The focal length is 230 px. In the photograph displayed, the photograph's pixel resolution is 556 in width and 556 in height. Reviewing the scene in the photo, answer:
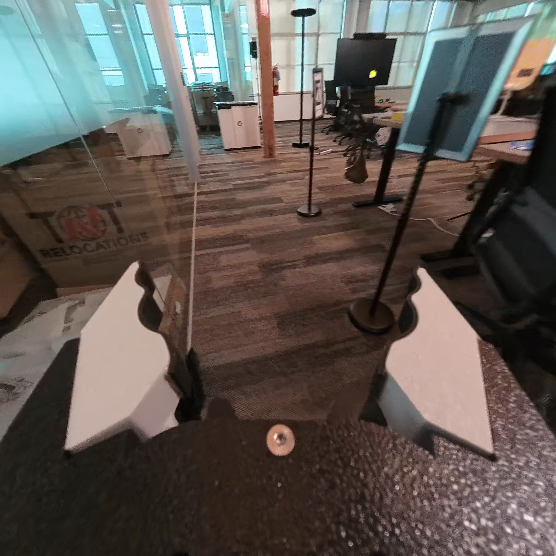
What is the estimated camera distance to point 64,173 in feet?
3.648

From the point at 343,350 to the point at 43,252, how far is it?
1.704m

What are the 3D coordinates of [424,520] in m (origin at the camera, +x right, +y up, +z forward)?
(0.025, -0.041, 0.040)

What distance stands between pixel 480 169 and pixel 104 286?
434.7cm

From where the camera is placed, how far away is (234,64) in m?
4.936

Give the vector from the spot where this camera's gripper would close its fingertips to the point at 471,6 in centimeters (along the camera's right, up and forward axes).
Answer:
(410.7, 574.8, 480.5)

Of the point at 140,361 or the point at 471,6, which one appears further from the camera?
the point at 471,6

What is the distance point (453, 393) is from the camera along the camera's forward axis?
0.062m

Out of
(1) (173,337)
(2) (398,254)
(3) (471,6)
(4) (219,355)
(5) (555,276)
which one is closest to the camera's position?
(5) (555,276)

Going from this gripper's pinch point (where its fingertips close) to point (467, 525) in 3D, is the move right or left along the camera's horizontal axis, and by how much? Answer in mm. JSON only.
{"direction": "right", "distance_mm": 32}

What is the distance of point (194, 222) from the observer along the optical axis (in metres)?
2.289

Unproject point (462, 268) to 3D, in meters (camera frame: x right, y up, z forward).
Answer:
(1.229, 0.063, 1.558)

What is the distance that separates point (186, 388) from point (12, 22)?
2.561ft

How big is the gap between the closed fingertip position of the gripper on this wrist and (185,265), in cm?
174.6

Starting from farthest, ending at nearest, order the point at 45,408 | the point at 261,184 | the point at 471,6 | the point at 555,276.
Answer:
the point at 471,6 > the point at 261,184 > the point at 555,276 > the point at 45,408

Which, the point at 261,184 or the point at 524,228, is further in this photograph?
the point at 261,184

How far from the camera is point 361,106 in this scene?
12.035 ft

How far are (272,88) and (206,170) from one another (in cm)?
161.3

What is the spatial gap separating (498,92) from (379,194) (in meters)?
1.920

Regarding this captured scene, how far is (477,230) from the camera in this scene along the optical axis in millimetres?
951

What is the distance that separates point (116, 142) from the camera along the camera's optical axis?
3.163ft

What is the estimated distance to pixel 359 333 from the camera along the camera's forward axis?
1.227 m

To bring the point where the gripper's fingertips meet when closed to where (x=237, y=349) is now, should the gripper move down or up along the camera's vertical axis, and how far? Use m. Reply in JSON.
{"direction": "down", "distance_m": 0.374}

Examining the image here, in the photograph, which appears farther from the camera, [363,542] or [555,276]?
[555,276]

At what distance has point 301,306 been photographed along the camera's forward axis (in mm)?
1385

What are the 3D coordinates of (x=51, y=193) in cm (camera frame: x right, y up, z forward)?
(-110.9, 41.5, 114.3)

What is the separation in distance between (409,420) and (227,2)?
702.1 cm
